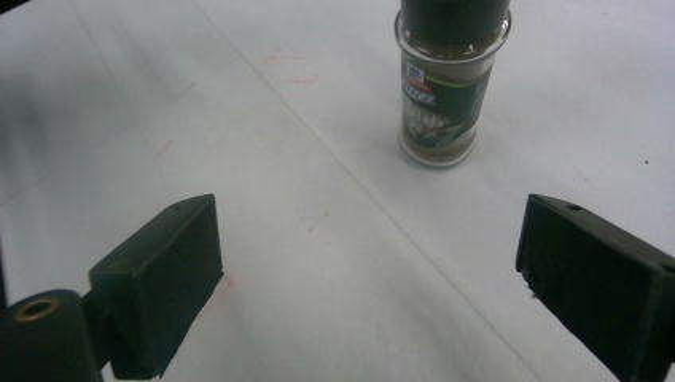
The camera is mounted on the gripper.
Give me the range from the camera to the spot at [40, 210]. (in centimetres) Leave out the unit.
22.3

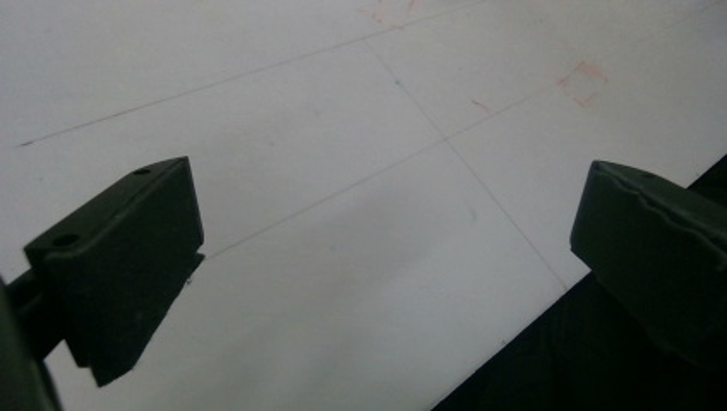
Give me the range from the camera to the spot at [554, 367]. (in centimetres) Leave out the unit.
17.4

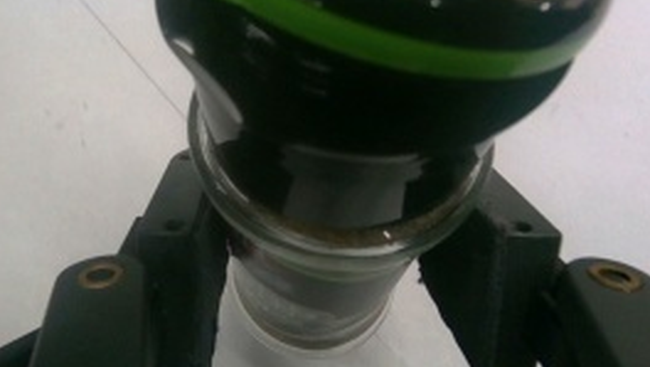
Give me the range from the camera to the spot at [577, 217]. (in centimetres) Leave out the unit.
17.5

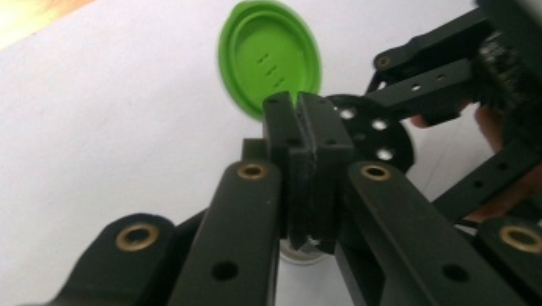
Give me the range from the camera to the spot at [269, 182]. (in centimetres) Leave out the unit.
7.5

